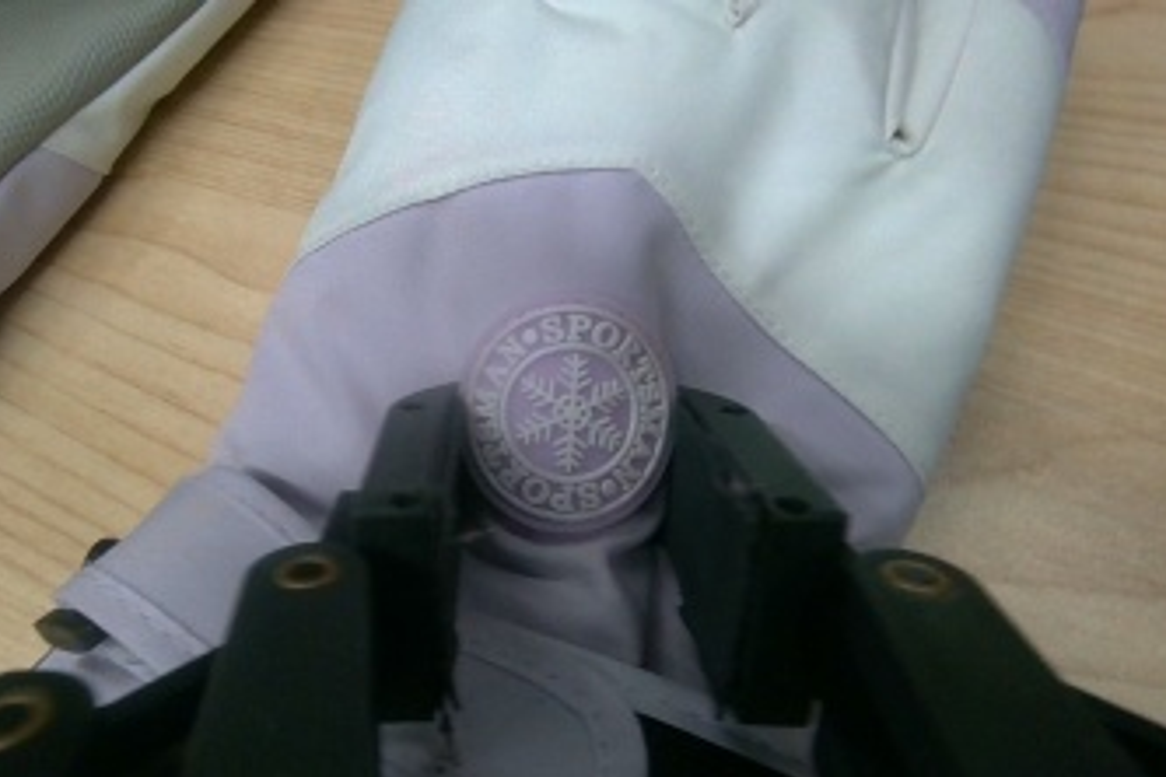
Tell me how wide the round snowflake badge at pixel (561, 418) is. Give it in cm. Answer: Approx. 2.4cm
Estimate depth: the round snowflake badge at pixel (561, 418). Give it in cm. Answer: Approx. 8.9cm
